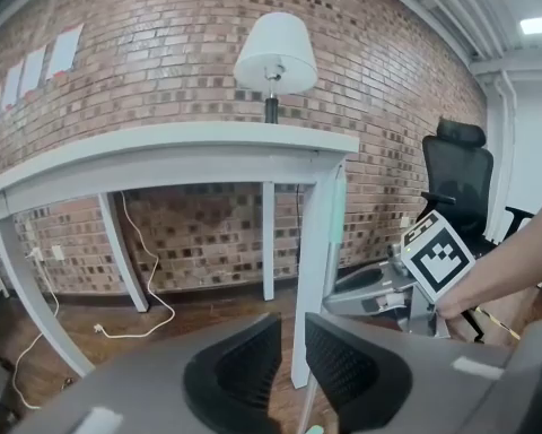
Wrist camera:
Query: What is the true 3D distance from point [405, 199] to point [316, 206] in mm?
Result: 1249
Query: How much distance separates the camera from point [316, 206] in mm?
Result: 267
Query: what depth is point [427, 124] at
Measure in mm.
Result: 942
Query: For this image, is the camera closer to point [405, 199] or not, when compared with point [228, 315]? True or false?
Result: False
Query: Point [261, 234] — depth in mm?
Result: 880
Query: what depth is point [373, 291] at
Measure in mm.
Result: 169
Query: What's the distance between point [373, 291] and point [439, 144] in mm?
Result: 1170
